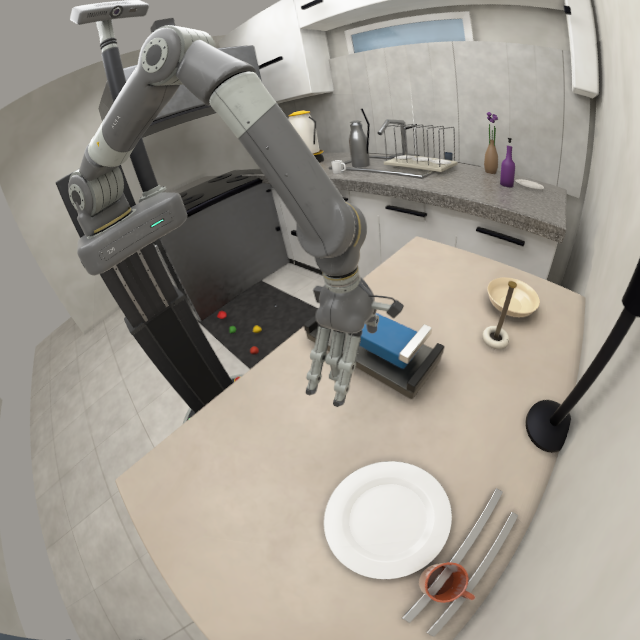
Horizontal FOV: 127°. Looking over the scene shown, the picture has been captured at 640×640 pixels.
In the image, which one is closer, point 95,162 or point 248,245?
point 95,162

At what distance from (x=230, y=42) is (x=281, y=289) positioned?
2963mm

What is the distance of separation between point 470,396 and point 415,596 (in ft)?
1.62

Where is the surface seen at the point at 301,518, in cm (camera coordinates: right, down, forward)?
(-3.9, 41.7, 50.6)

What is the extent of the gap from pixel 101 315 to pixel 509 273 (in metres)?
3.67

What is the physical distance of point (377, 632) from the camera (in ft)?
0.97

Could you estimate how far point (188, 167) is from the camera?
2.76m

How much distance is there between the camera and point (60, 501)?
1.11m

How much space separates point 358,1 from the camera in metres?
1.15

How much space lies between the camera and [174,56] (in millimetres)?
245

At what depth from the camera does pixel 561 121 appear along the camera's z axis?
1087 millimetres

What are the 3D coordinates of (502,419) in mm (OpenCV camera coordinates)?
(449, 245, 582)

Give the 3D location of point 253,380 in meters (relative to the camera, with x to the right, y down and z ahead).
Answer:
(-0.194, 0.176, 0.813)

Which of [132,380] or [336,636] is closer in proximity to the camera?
[336,636]

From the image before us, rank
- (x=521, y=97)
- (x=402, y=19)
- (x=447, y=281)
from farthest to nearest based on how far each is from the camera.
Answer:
(x=402, y=19) > (x=521, y=97) > (x=447, y=281)

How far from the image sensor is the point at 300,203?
36.3 centimetres

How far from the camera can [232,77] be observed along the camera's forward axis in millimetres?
272

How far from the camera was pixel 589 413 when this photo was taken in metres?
0.40

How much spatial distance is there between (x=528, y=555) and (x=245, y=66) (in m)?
0.89

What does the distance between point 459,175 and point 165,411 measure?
244.6 centimetres

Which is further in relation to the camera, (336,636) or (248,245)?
(248,245)

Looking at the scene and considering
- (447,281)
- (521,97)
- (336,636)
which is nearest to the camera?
(336,636)

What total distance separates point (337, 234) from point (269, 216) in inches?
87.29
